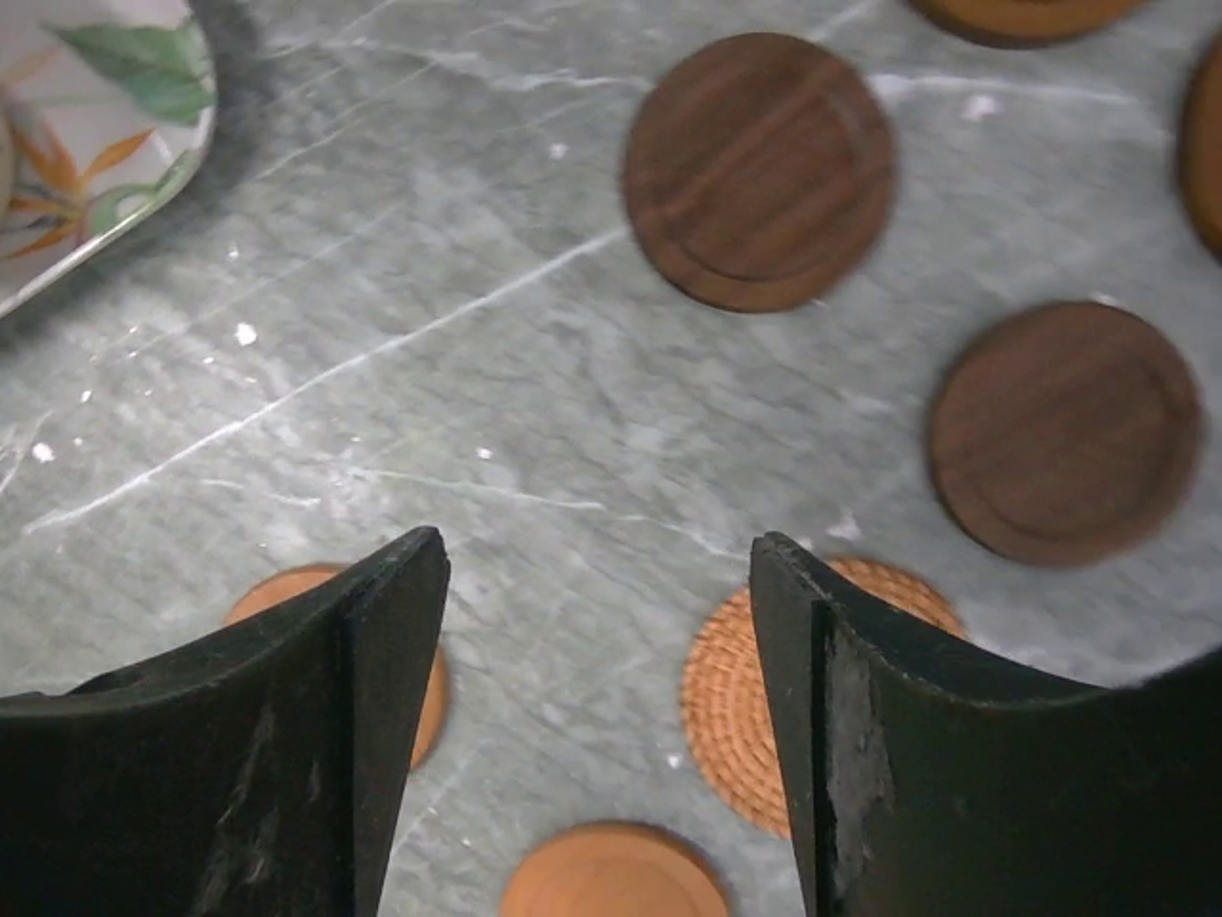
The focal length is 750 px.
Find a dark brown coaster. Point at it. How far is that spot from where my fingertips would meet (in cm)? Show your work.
Where the fingertips would meet: pixel (609, 538), depth ≈ 14.9 cm
Dark brown coaster: pixel (760, 148), depth ≈ 24.7 cm
Forward = object depth - fingertip depth = 24.7 - 14.9 = 9.8 cm
Right of the fingertips ≈ 4.8 cm
Down from the fingertips ≈ -11.7 cm
Straight-line distance = sqrt(forward^2 + right^2 + down^2) = sqrt(9.8^2 + 4.8^2 + (-11.7)^2) = 16.0 cm
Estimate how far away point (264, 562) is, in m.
0.282
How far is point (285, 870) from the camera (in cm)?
8.2
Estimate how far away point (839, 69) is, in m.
0.242
